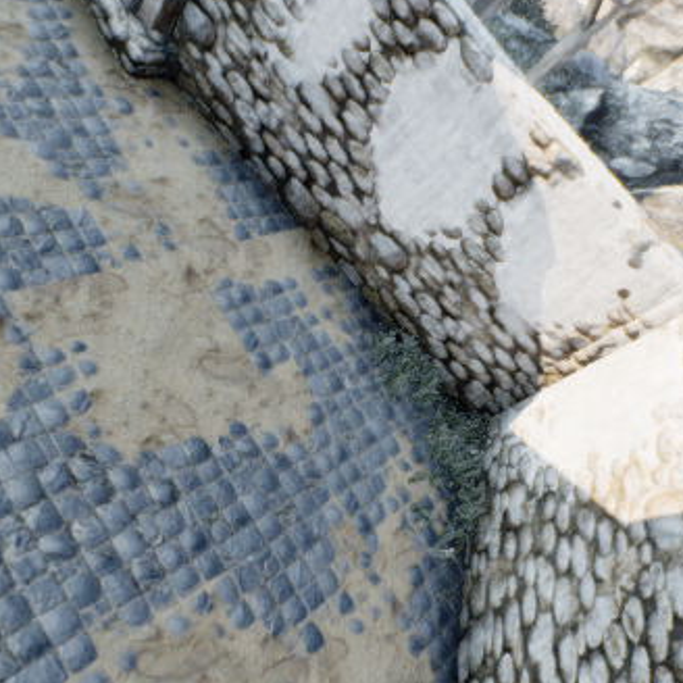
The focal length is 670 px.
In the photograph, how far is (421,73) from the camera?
6.99m

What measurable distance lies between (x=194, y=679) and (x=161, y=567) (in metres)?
0.92

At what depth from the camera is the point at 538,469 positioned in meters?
7.21

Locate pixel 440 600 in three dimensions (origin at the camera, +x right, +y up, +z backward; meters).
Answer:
(1.05, -2.78, -6.81)

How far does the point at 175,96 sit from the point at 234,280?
8.35 feet

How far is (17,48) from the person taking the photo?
23.5ft

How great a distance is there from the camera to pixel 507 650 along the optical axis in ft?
20.1

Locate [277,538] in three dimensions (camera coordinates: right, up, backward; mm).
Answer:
(-595, -1858, -6028)

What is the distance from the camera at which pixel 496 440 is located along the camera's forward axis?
8.09 m

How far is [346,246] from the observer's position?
330 inches

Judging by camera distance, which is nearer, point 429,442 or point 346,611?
point 346,611

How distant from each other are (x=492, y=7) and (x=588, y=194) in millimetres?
4728

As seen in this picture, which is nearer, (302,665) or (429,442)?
(302,665)

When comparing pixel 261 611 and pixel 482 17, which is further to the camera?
pixel 482 17

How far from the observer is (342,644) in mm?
5857

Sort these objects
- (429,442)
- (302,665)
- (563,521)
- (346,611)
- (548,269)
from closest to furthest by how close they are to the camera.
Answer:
1. (302,665)
2. (346,611)
3. (563,521)
4. (548,269)
5. (429,442)

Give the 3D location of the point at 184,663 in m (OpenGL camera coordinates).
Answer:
(-1.24, -2.54, -4.95)

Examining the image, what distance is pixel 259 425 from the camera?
6561mm

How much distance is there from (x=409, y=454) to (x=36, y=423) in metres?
4.07

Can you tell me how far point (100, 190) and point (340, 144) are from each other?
2645 mm

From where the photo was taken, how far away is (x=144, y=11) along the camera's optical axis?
791 cm

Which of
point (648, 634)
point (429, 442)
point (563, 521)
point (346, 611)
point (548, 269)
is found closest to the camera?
point (648, 634)

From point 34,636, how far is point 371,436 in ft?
13.2
